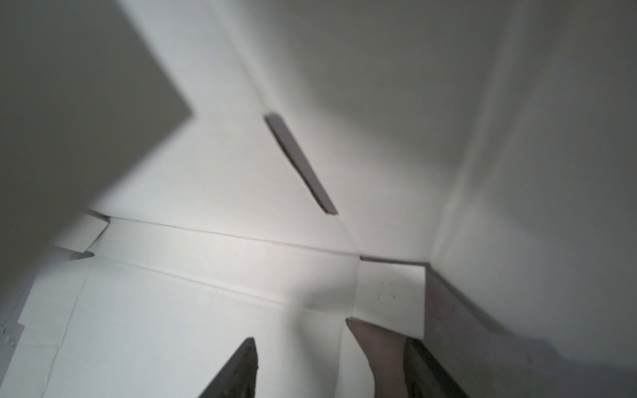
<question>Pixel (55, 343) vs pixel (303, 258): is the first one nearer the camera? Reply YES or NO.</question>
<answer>NO</answer>
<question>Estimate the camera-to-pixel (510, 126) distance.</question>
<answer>3.8 centimeters</answer>
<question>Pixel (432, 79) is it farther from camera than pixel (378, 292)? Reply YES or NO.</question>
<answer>NO</answer>
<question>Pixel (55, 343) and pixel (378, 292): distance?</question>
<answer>22.8 centimeters</answer>
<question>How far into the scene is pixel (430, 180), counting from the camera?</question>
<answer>5.1 centimeters</answer>
